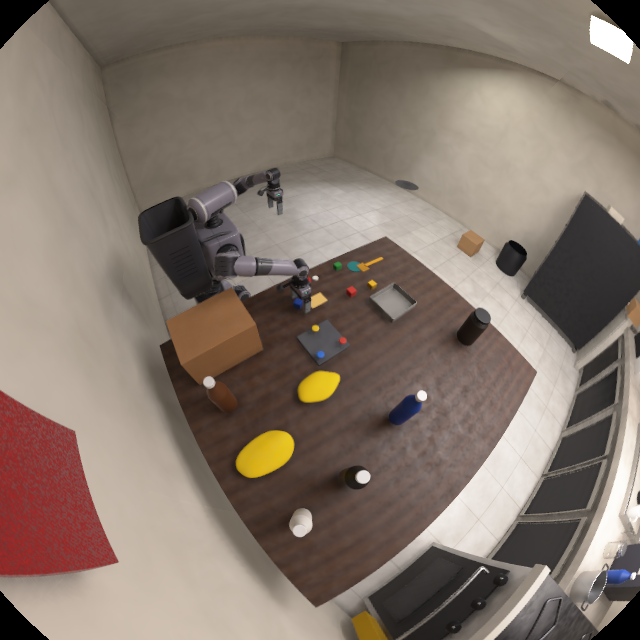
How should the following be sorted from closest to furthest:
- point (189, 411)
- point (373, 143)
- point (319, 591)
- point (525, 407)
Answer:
point (319, 591), point (189, 411), point (525, 407), point (373, 143)

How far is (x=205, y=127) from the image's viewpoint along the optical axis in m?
3.03

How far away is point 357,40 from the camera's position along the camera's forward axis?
249.2 centimetres

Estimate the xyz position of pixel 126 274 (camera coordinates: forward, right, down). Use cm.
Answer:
(137.3, -134.1, -31.5)

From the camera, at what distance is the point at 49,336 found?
0.37 meters

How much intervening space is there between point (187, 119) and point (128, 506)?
465.4 centimetres

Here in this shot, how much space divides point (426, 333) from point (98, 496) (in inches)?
50.06

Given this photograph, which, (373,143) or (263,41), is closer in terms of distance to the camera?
(263,41)

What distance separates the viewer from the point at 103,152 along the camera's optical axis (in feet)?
4.59

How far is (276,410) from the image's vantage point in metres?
0.86

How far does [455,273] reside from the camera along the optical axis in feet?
8.80

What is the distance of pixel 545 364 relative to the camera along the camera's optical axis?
195.9 centimetres

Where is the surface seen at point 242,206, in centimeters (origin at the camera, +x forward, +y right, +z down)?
(338.5, -115.5, -169.1)

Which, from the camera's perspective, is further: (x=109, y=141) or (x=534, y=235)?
(x=534, y=235)

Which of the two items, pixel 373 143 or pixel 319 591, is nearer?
pixel 319 591

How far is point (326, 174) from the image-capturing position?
13.831ft

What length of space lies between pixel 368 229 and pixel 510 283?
207.2cm

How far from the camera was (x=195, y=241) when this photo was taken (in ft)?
3.18

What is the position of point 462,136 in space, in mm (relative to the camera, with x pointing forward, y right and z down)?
(2562, 2062, -2656)

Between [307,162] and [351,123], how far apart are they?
1.27m

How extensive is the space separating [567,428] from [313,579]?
253.7 cm

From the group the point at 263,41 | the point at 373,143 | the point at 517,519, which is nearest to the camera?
the point at 517,519

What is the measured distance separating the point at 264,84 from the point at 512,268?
16.111 feet
